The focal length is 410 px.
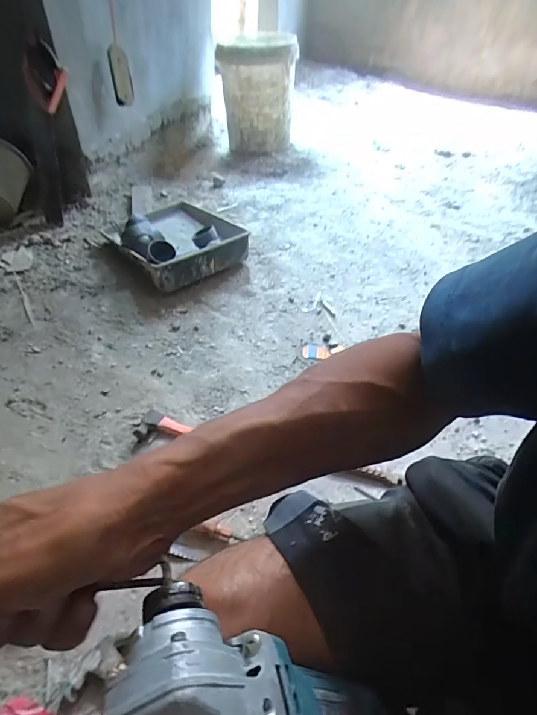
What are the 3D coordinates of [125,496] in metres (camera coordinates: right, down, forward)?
(-0.067, 0.065, 0.190)

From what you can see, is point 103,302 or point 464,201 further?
point 464,201

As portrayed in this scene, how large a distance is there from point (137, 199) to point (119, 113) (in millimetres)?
273

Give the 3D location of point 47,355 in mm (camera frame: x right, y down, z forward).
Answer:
(-453, -4, 833)

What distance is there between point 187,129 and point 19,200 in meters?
0.688

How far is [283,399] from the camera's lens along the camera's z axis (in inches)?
10.05

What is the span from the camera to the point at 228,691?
162mm

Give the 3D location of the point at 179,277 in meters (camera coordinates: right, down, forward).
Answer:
(-0.209, -0.188, 0.954)

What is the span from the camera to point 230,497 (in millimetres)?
236

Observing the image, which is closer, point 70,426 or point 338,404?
point 338,404

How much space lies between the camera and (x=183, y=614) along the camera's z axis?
0.598 feet

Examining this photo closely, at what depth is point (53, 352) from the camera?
2.754ft

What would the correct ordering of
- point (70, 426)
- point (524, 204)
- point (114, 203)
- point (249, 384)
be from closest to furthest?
point (70, 426), point (249, 384), point (114, 203), point (524, 204)

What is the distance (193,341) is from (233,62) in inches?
44.74

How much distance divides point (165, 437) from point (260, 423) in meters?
0.503

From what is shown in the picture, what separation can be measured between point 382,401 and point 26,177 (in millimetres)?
1334

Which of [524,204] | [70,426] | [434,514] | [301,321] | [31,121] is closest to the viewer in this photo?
[434,514]

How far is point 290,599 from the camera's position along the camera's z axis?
0.885ft

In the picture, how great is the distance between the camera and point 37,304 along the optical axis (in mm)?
933

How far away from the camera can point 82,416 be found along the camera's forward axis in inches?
28.86

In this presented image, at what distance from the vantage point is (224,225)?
1070 mm

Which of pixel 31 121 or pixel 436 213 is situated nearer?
pixel 31 121

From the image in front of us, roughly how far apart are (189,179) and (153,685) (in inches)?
58.11
